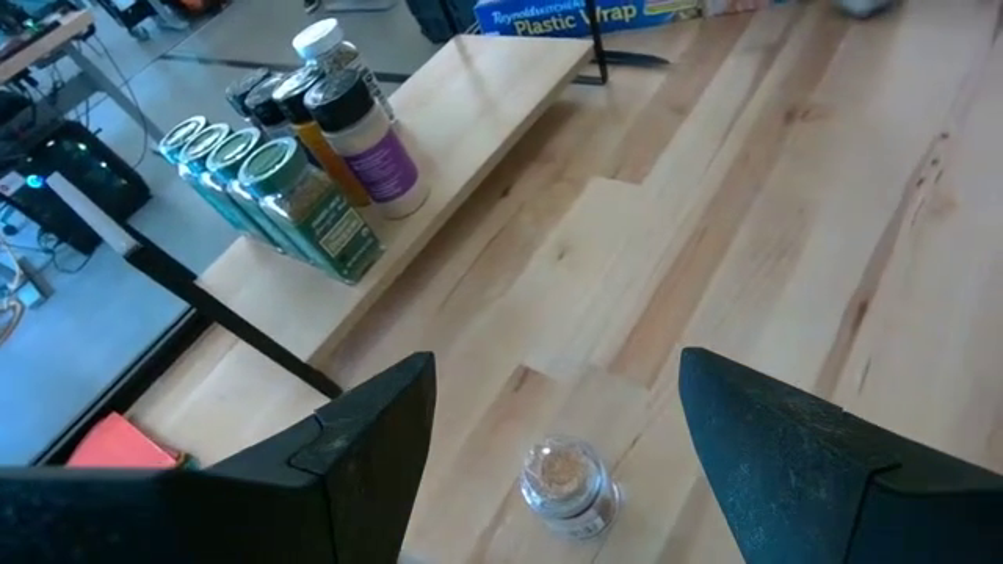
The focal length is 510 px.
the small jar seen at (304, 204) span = 11 centimetres
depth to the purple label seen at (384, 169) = 38 centimetres
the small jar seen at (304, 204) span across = 4 centimetres
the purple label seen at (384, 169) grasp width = 4 centimetres
